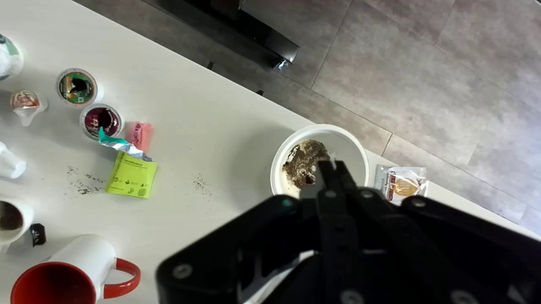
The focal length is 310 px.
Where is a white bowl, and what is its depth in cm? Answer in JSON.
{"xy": [342, 145], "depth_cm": 48.4}
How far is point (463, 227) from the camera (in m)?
0.105
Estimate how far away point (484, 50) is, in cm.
151.6
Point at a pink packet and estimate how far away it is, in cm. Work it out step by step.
Pixel: (140, 131)
Edges: (136, 147), (142, 123)
Span in pixels = sqrt((142 - 136)**2 + (147 - 123)**2) = 25 px
True span ~ 3.6 cm
Distance from the camera = focal length * true span / span in pixels = 310 * 3.6 / 25 = 44.6 cm
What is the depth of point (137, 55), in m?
0.444
